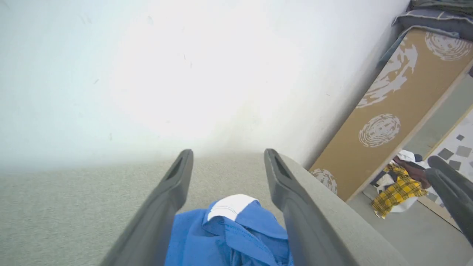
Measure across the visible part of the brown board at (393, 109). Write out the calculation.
Actual size ≈ 26.9 cm
Endpoints: (369, 88), (417, 130)
Size in pixels = √((417 − 369)² + (130 − 88)²) = 64 px
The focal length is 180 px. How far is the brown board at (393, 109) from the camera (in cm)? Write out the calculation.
Distance = focal length × actual size ÷ size in pixels = 180 × 26.9 ÷ 64 = 75.7 cm
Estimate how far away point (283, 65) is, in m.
0.572
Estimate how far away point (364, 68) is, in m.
0.859
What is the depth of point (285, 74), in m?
0.597
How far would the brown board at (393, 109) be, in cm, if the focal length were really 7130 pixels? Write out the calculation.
Distance = focal length × actual size ÷ size in pixels = 7130 × 26.9 ÷ 64 = 2996.8 cm
